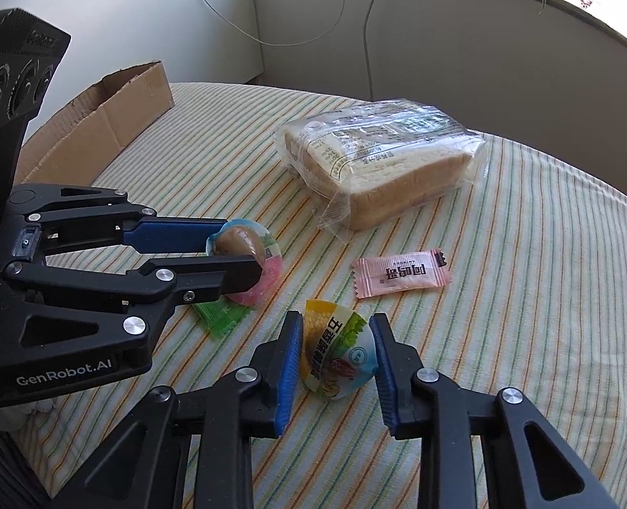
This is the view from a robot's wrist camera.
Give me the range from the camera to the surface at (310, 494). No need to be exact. roughly 9 cm
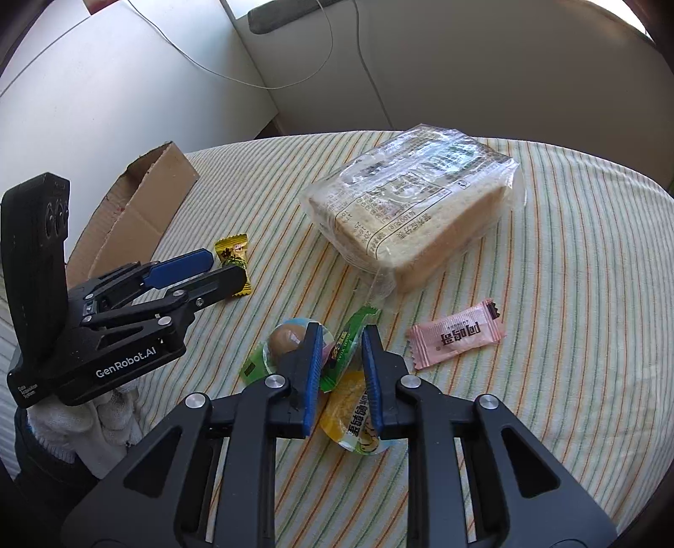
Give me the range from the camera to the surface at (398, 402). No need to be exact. roughly 7 cm
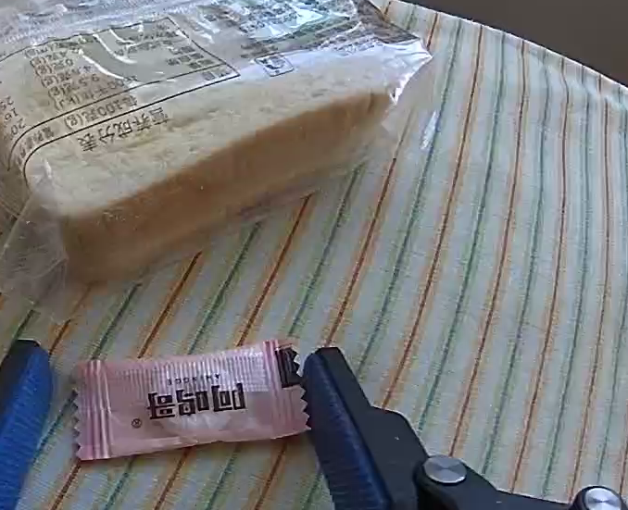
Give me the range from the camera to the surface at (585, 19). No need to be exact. roughly 51 cm
